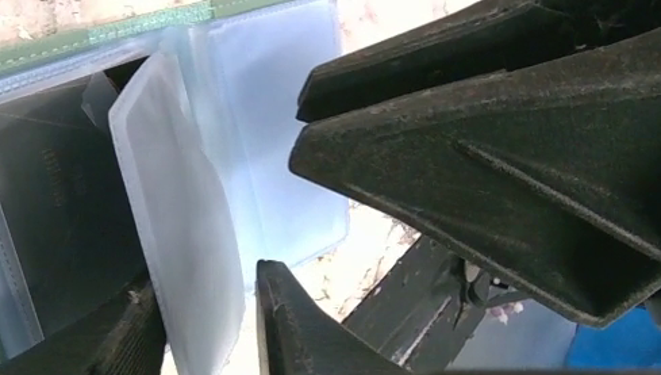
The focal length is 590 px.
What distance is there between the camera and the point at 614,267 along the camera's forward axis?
14.2cm

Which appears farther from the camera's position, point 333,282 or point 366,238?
point 366,238

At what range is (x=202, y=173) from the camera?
16.0 centimetres

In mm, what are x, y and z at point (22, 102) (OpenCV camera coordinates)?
(-68, -19, 121)

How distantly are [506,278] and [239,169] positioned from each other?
0.087m

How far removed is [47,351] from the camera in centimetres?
8.1

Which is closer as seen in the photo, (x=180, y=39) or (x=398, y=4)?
(x=180, y=39)

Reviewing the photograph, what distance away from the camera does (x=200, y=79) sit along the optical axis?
167 mm

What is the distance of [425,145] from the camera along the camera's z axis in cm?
12.9

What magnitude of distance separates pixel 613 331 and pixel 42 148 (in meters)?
0.877

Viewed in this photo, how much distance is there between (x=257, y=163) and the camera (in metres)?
0.192

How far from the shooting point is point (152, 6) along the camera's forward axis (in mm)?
160

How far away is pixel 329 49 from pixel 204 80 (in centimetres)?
5.3

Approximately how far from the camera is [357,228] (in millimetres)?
285

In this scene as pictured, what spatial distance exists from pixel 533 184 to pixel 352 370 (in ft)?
0.222

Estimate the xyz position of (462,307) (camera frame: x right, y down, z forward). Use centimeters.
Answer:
(9.1, 8.5, 43.1)

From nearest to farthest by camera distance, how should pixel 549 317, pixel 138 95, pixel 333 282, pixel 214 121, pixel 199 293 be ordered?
pixel 138 95 < pixel 199 293 < pixel 214 121 < pixel 333 282 < pixel 549 317

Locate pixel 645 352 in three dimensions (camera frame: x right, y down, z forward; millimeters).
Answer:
(400, 213, 814)

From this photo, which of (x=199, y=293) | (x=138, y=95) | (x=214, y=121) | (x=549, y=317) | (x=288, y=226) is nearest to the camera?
(x=138, y=95)

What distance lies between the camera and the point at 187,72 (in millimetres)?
163

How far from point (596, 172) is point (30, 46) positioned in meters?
0.128

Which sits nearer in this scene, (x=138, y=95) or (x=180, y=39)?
(x=138, y=95)
